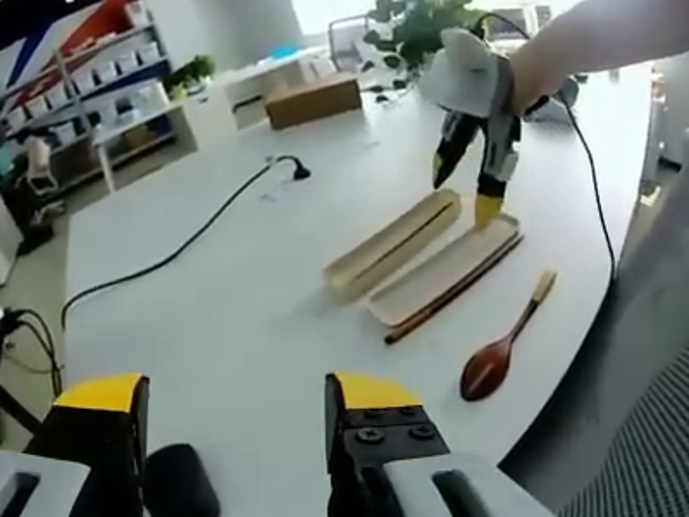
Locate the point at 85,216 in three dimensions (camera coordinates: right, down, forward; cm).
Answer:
(-77.7, -11.1, 89.6)

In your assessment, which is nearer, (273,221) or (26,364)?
(273,221)

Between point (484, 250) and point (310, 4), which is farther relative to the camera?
point (310, 4)

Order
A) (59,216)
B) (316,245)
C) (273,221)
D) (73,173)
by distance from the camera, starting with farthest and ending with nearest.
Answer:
(73,173)
(59,216)
(273,221)
(316,245)

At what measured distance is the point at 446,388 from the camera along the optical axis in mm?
312

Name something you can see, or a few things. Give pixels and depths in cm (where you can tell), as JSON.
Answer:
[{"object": "black mouse", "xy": [181, 490], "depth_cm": 23.8}, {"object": "case", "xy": [441, 280], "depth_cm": 42.1}, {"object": "black cable", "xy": [176, 254]}, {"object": "plant", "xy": [426, 16], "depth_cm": 92.0}, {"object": "cardboard box", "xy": [312, 100], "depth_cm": 104.2}]

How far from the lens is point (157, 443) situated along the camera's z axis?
0.302 m

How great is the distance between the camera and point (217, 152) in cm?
105.3

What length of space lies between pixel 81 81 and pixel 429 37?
497.5cm

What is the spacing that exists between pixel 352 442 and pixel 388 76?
1.087 metres

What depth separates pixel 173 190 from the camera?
0.868 m

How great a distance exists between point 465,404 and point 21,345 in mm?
2684

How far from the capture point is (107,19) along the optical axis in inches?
135.53

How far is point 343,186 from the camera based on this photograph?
2.191 ft

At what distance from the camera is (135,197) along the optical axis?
90.9 cm

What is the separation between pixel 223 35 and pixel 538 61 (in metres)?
5.444

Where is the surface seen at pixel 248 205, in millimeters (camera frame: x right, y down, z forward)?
(-186, -102, 690)

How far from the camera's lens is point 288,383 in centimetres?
35.2
